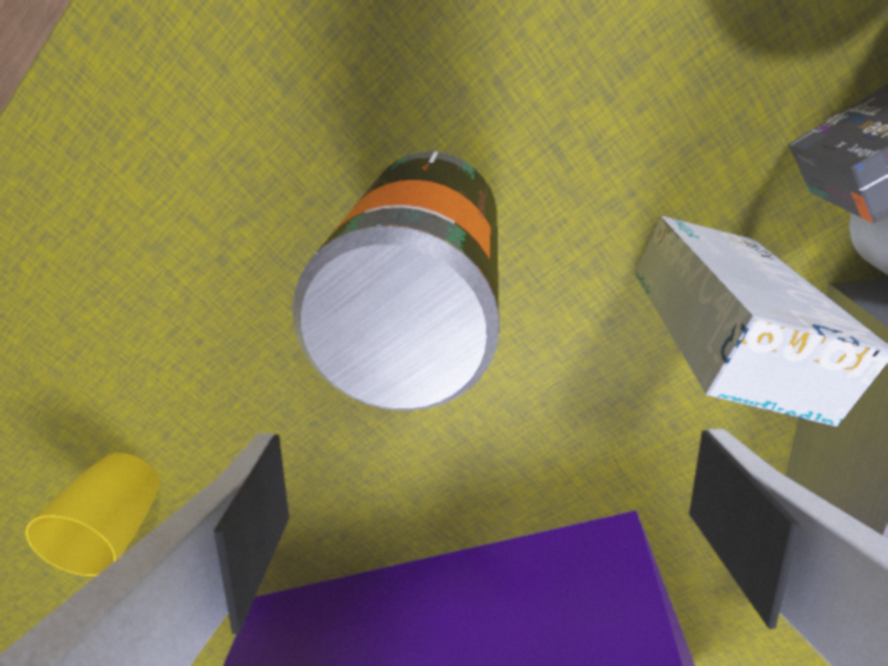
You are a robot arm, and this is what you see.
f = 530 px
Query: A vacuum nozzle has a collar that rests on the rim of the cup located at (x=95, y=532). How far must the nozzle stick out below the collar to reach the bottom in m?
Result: 0.055 m
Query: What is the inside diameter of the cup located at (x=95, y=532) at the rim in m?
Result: 0.054 m
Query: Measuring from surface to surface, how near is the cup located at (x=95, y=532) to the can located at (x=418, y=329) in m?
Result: 0.238 m
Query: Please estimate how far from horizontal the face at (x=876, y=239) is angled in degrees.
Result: 89 deg
